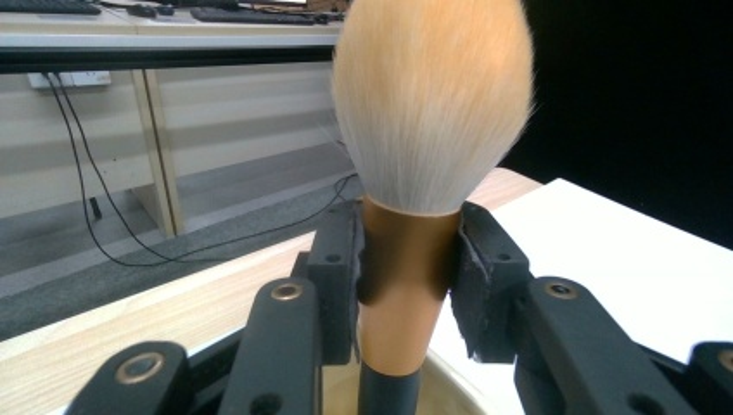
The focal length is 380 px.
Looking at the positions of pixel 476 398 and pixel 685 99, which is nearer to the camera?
pixel 476 398

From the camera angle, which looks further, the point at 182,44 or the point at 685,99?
the point at 685,99

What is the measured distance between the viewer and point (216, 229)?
4.885ft

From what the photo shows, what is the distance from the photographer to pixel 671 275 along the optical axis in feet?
1.299

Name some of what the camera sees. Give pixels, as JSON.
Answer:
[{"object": "large powder brush", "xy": [427, 130]}]

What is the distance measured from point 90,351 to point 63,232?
140.8 cm

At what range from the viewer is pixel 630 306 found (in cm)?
34.8

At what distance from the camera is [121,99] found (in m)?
1.087

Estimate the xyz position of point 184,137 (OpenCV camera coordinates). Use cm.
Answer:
(-62.7, -24.1, 128.1)

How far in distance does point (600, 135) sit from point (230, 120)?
1216mm

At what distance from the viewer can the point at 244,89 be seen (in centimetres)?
134.5

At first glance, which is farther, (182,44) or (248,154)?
(248,154)

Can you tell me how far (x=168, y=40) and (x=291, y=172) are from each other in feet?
3.675

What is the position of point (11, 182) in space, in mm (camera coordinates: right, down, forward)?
(-958, -68, 1003)

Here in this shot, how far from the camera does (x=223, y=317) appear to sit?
31.4 cm

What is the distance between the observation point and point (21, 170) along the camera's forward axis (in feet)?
3.301

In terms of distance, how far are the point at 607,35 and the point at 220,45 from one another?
3.347ft

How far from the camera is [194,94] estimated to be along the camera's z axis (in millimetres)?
1237
